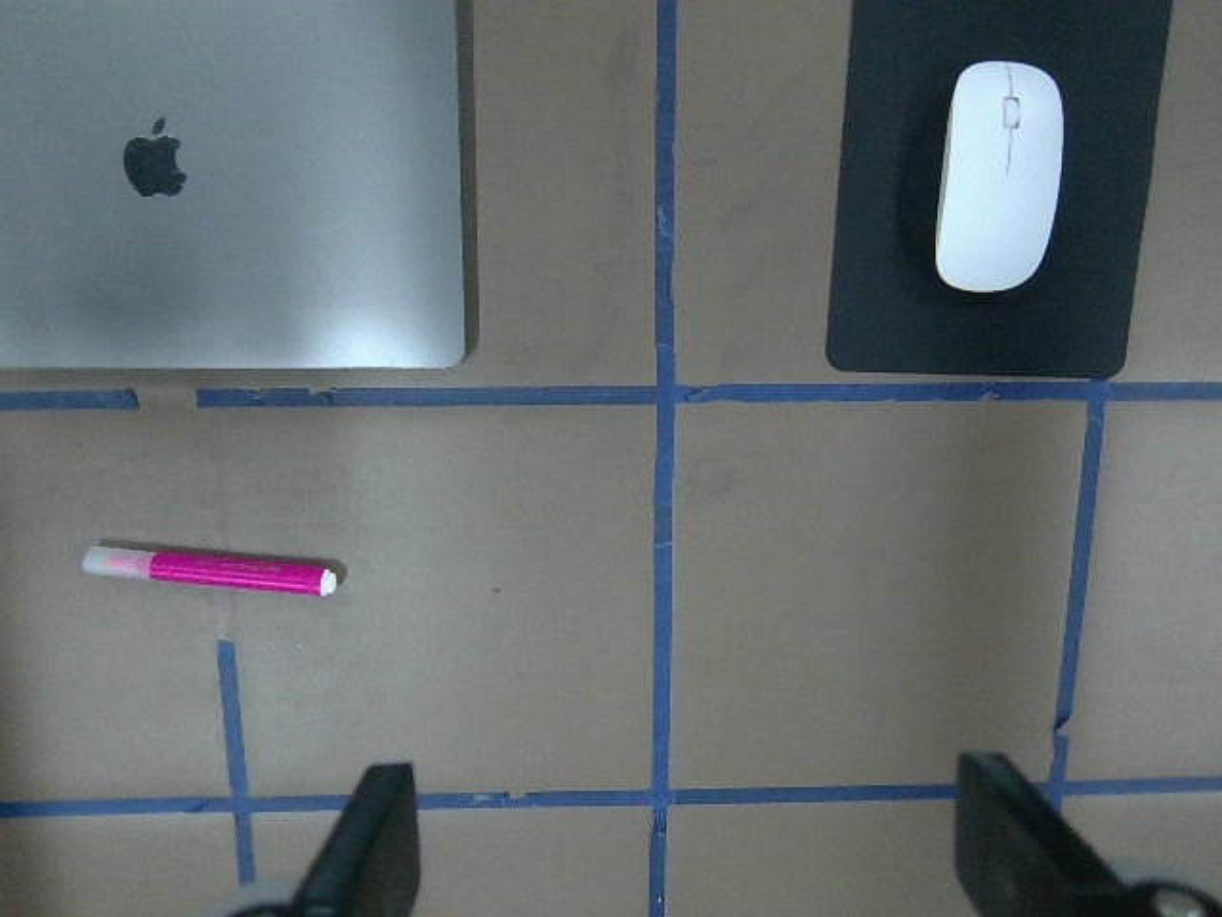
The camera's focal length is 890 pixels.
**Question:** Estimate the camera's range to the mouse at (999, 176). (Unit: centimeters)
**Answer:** 44.5 cm.

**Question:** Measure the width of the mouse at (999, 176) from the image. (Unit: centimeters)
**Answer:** 6.2 cm.

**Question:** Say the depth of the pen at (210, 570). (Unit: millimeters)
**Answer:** 484 mm.

